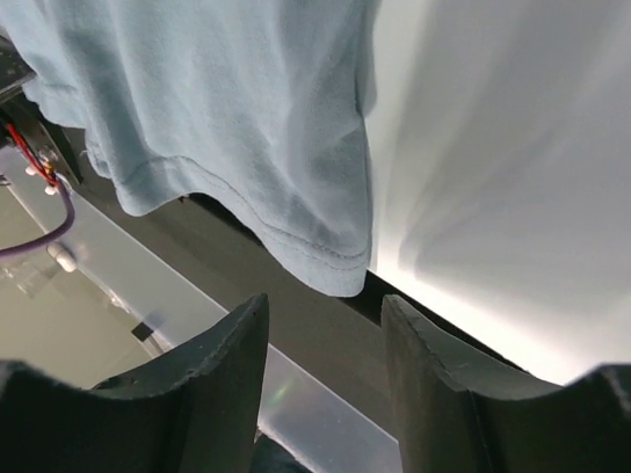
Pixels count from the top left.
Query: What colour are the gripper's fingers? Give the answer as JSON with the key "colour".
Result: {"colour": "black"}
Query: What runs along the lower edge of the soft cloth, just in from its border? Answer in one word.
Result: Stitching
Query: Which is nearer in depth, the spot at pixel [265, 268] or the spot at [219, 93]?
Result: the spot at [219, 93]
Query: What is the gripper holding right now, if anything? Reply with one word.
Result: Nothing
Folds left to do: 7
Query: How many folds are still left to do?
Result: 7 folds left
